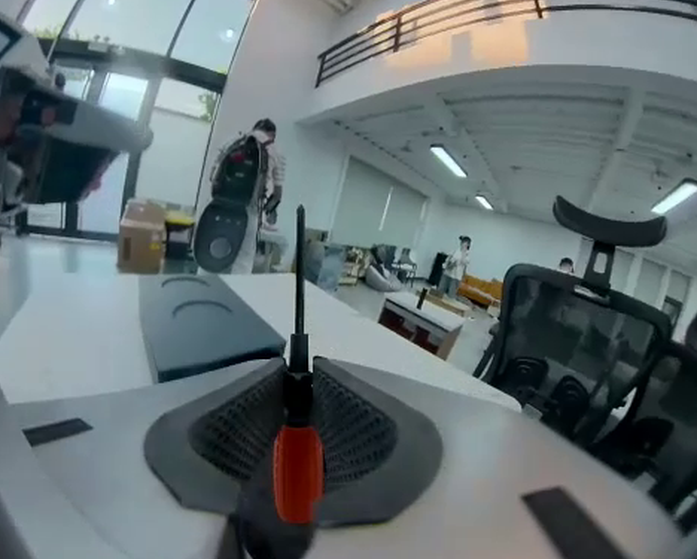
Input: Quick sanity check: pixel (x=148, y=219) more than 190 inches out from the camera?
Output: no
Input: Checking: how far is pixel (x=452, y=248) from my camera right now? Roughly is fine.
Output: I'd estimate 640 centimeters.
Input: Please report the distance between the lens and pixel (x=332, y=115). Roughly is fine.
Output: About 256 centimeters.
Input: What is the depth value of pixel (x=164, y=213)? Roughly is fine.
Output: About 208 centimeters.
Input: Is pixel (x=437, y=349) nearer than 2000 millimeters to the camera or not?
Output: yes
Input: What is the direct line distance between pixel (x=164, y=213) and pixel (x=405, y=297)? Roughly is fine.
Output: Around 288 centimeters, point to point.
